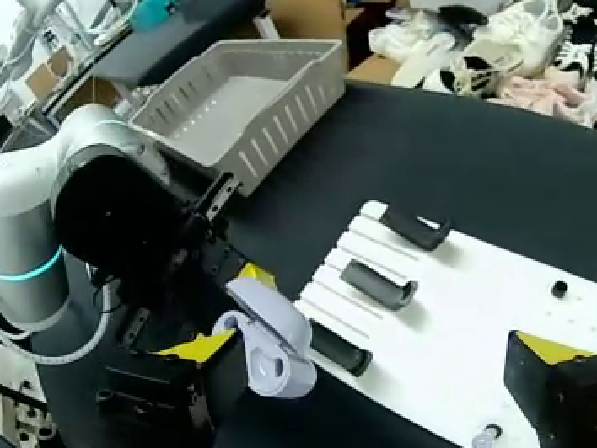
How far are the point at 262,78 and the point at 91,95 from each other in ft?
8.627

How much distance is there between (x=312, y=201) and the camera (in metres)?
0.393

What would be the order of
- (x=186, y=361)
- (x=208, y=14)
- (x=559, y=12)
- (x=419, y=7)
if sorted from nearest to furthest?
(x=186, y=361) < (x=559, y=12) < (x=419, y=7) < (x=208, y=14)

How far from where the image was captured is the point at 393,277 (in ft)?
0.962

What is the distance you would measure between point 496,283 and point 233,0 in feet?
4.499

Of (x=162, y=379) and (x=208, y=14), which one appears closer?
(x=162, y=379)

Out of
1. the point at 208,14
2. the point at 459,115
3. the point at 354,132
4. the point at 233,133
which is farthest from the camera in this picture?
the point at 208,14

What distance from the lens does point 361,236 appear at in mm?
332

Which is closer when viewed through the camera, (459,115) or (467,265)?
(467,265)

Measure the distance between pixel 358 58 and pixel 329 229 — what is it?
140.4cm

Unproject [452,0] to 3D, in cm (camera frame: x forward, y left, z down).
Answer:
(92.2, -47.3, -74.4)

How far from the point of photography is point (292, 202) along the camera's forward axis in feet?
1.328

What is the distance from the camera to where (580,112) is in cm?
46.9

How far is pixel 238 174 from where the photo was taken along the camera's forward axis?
415mm

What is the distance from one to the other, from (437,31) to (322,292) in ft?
2.793

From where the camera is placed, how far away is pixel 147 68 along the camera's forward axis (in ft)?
3.716

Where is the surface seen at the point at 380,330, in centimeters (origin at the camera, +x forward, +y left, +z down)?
(27.2, -6.3, 8.7)

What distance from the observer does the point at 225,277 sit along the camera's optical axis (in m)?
0.194

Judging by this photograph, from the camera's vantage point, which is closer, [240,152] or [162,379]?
[162,379]

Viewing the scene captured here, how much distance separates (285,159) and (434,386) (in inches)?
12.83

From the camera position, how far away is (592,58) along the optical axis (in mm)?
536

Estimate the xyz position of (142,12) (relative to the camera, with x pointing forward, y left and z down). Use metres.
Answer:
(1.643, 0.965, -1.159)

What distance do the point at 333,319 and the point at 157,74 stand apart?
3.815 ft
